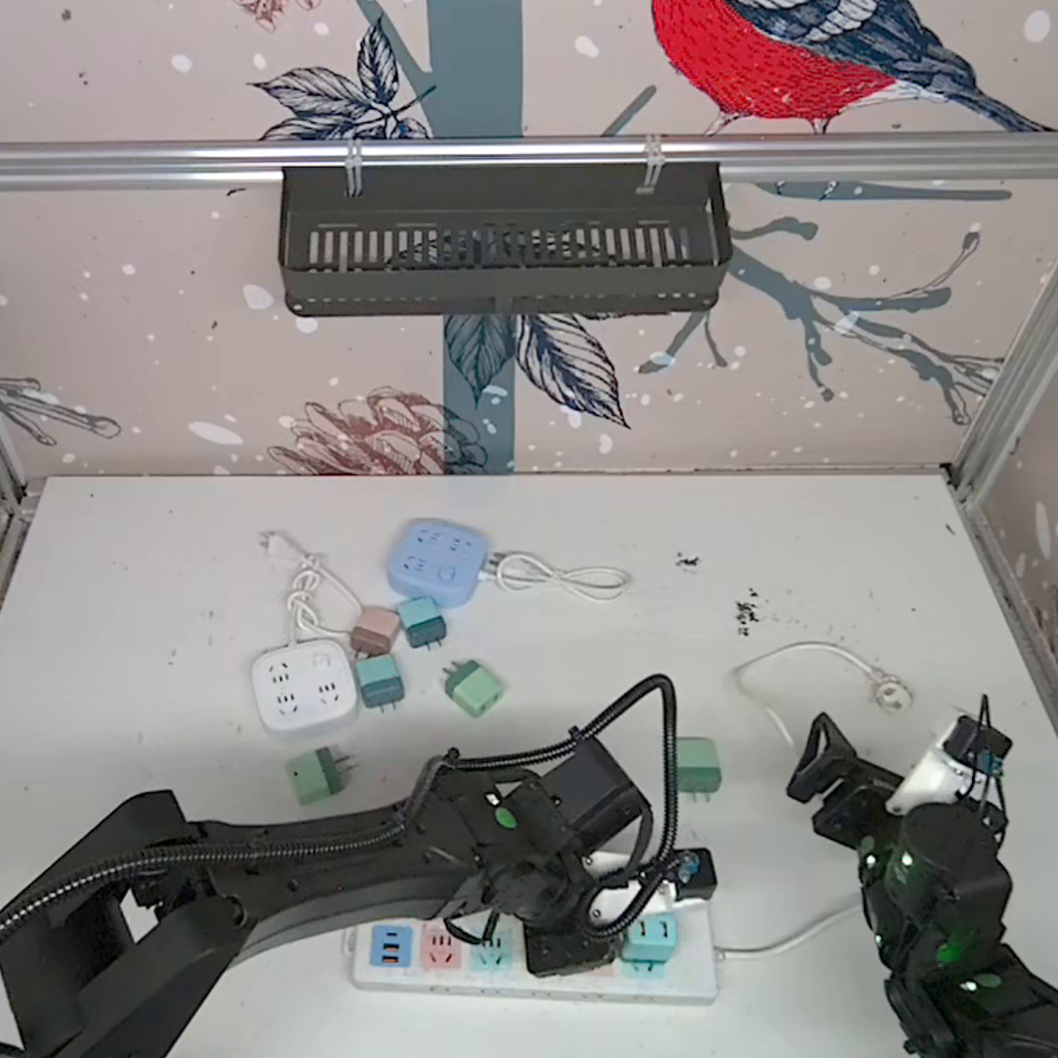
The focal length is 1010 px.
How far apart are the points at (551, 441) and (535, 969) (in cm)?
68.1
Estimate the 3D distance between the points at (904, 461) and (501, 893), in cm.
91.3
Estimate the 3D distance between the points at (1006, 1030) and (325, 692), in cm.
62.5
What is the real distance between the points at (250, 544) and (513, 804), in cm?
60.3
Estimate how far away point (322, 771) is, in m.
0.953
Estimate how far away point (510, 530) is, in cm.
119.6
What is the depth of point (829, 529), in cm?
119.4
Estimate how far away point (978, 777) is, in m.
0.714
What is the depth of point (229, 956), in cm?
44.8
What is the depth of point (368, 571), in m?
1.138
